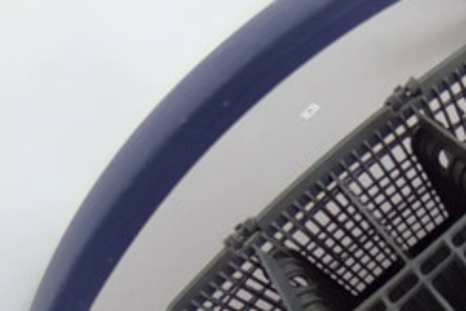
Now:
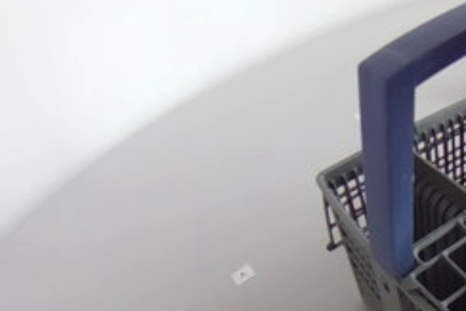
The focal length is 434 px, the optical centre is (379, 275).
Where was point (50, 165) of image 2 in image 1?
[50, 233]
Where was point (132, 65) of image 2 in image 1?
[88, 118]
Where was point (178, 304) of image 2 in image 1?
out of view
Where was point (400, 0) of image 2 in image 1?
out of view
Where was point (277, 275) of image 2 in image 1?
out of view
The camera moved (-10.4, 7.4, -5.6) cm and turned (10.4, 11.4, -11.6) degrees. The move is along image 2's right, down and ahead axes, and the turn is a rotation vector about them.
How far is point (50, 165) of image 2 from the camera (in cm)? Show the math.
Match in image 1: (50, 233)
Lens distortion: too large to triangulate
Depth ≈ 48.8 cm
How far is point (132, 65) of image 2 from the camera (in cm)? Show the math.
Match in image 1: (88, 118)
Lens distortion: too large to triangulate
Depth ≈ 49.3 cm
